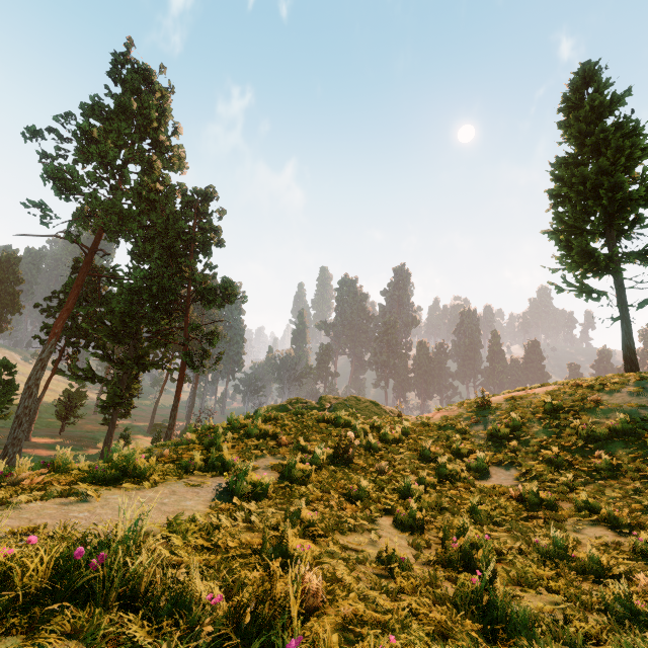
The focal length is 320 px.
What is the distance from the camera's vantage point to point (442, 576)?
3639mm

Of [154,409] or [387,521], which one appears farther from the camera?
[154,409]

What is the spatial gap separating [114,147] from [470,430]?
130 ft

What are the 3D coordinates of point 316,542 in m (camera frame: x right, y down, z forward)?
(-0.09, 2.60, 3.87)

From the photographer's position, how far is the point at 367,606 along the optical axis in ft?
8.55

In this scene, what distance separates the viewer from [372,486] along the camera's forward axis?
665 centimetres

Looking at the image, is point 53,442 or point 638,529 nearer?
point 638,529

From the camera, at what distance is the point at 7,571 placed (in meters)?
1.72

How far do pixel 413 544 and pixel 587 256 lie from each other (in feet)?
50.2

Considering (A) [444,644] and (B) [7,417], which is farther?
(B) [7,417]

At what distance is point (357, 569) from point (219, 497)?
8.10ft

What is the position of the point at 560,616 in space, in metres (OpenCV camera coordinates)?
(2.31, 2.85, 3.16)

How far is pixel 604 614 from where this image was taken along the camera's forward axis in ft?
10.5

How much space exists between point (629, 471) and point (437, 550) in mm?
6150

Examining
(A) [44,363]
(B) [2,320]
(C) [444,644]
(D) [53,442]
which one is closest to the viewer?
(C) [444,644]

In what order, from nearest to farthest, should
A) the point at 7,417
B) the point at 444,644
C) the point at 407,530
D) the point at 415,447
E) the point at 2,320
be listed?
the point at 444,644
the point at 407,530
the point at 415,447
the point at 7,417
the point at 2,320

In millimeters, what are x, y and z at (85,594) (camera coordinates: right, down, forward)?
(-1355, 1540, 1842)

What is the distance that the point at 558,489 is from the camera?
7.24 metres

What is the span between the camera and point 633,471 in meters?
7.39

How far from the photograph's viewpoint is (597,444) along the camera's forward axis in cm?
888

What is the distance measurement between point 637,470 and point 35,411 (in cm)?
5493

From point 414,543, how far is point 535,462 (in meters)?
6.48

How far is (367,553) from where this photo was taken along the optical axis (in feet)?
12.6
